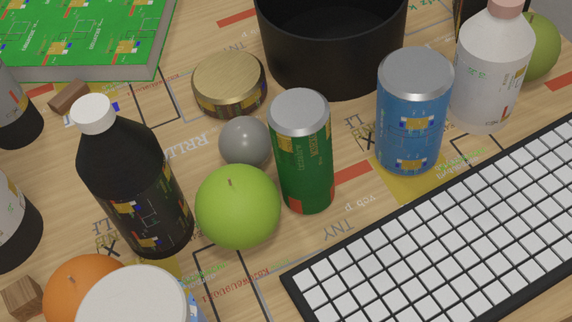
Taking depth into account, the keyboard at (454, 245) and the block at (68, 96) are 466 mm apart.
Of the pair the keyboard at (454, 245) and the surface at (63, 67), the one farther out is the surface at (63, 67).
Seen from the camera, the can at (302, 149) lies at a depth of 462 mm.
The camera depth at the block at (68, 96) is 665 mm.
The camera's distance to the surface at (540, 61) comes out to 576 mm.
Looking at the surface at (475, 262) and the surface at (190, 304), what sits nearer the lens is the surface at (190, 304).
